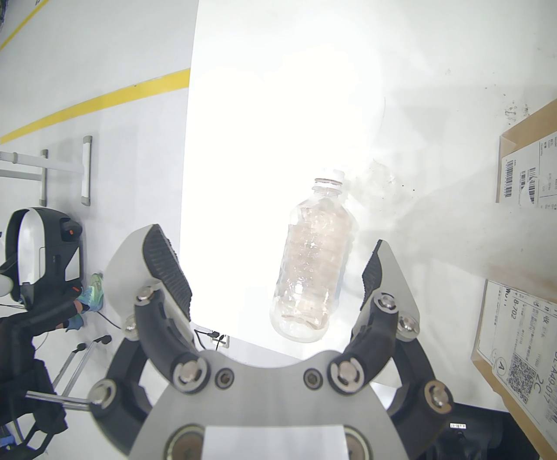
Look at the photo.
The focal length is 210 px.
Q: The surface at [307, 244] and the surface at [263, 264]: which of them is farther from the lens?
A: surface at [263, 264]
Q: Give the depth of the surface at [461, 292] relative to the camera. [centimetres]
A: 20.8
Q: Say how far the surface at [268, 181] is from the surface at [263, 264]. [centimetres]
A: 11.2
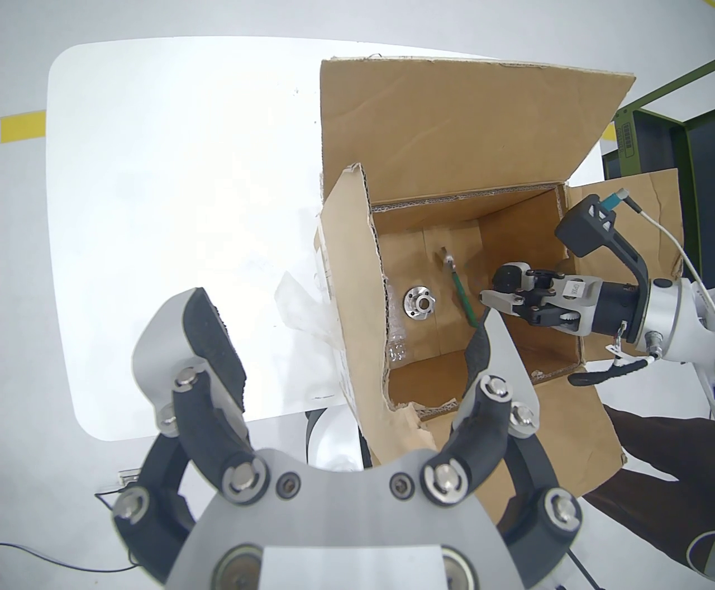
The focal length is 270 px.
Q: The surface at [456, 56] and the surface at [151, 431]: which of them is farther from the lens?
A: surface at [456, 56]
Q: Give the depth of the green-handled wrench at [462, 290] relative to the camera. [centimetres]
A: 45.6
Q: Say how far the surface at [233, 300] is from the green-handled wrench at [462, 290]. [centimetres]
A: 37.2
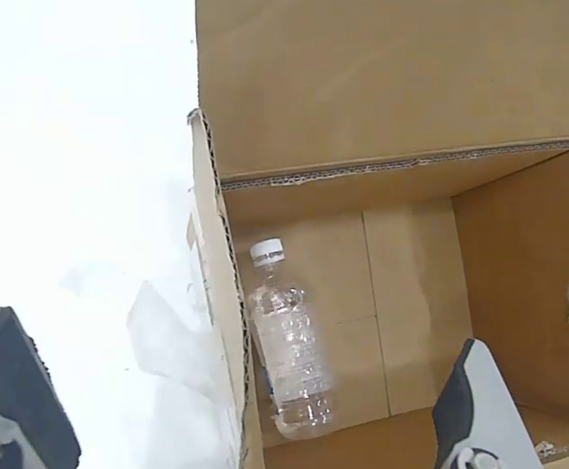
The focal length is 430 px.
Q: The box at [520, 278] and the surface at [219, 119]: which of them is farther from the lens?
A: box at [520, 278]
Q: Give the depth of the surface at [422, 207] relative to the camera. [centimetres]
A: 49.4
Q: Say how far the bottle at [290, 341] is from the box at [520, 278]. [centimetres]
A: 22.8
